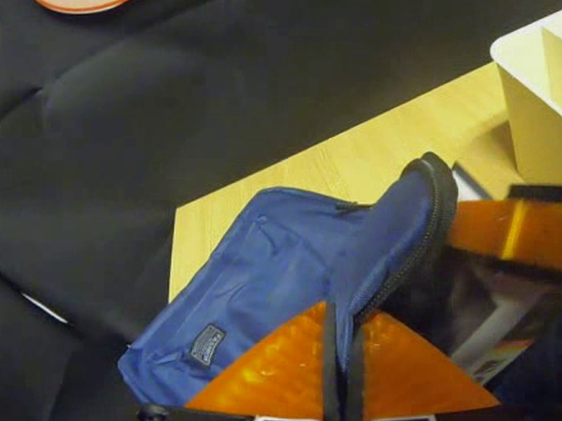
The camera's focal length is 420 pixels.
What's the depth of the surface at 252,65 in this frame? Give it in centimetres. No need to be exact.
56 cm
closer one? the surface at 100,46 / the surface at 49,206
The surface at 100,46
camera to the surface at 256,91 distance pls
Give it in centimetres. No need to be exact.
59 cm
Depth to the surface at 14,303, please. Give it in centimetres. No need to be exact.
56 cm
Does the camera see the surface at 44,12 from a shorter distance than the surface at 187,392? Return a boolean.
False
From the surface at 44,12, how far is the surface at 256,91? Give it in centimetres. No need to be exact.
35 cm
